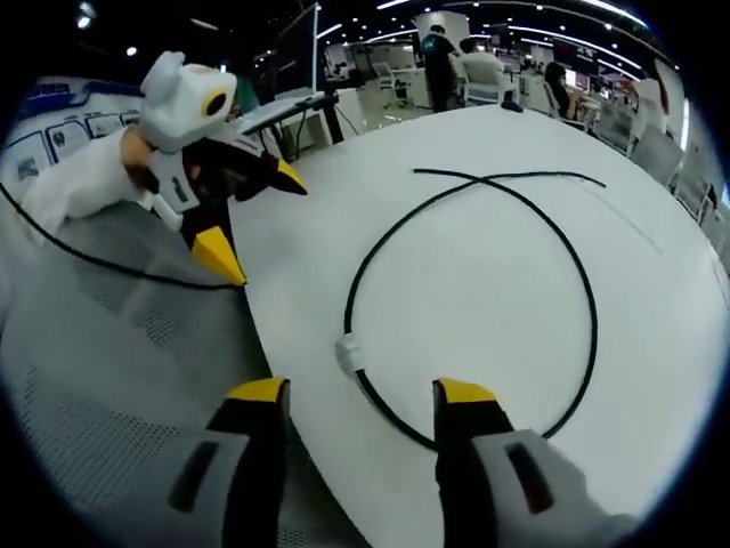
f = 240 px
Query: distance from camera to the gland located at (348, 355)?
Result: 18.7 centimetres
Query: Check whether the distance from the camera to the point at (324, 176) is below 90 centimetres. Reply YES or NO.
Result: YES
Query: If I'm looking through this camera, how far away is the point at (194, 384)?
Result: 15.4 centimetres
Query: What's the distance from my viewpoint to the point at (423, 315)?
Result: 21.3 centimetres
Query: Under 11 centimetres from the camera, the point at (299, 328)? Reply YES or NO.
Result: NO
Query: Of the two, the point at (181, 412) and the point at (420, 230), which one is farther back?
Result: the point at (420, 230)
Query: The gland located at (348, 355) is how far from the point at (299, 328)?
Result: 6.7 centimetres
